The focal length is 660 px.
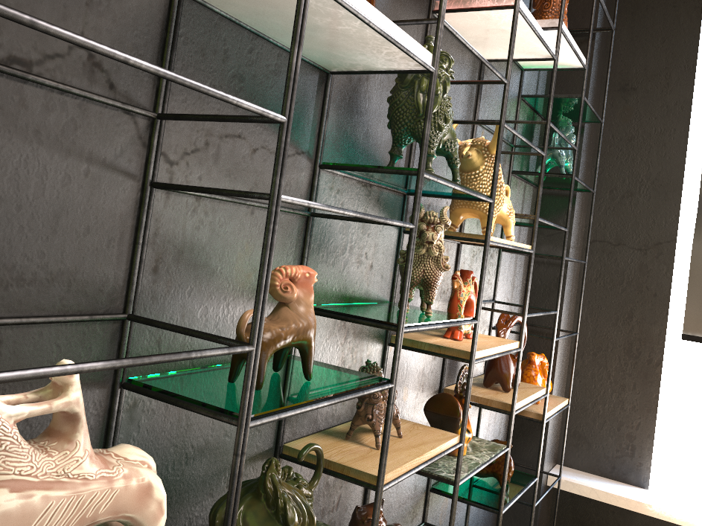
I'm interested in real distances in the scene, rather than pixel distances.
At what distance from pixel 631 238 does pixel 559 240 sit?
42 centimetres

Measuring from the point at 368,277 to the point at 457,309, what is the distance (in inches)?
14.4

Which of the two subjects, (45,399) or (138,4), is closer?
(45,399)

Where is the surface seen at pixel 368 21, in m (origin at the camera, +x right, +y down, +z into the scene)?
(0.03, -0.42, 1.12)

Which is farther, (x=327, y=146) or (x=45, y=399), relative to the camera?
(x=327, y=146)

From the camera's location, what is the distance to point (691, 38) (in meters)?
3.22

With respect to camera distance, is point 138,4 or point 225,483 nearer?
point 138,4

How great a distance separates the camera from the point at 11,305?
0.92 metres

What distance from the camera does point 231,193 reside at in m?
1.01

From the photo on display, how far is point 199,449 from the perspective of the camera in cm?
131

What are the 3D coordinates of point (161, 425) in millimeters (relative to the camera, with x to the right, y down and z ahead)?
(-342, 291, 1210)

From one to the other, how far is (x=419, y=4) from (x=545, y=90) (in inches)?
58.6

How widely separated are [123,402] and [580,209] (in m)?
2.71

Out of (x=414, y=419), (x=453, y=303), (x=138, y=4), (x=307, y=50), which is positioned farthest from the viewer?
(x=414, y=419)

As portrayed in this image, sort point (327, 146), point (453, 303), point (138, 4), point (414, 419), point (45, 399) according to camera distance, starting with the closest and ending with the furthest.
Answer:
point (45, 399) < point (138, 4) < point (327, 146) < point (453, 303) < point (414, 419)

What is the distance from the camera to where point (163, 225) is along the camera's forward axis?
1.14m

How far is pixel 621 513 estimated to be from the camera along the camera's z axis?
10.9ft

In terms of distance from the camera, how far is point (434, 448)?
1.69m

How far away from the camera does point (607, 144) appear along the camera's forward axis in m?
3.40

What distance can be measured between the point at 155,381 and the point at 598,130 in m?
2.96

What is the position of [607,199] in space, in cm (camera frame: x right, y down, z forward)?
(133, -33, 339)

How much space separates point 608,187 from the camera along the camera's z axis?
3.39 metres

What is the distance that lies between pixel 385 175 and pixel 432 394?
105 cm
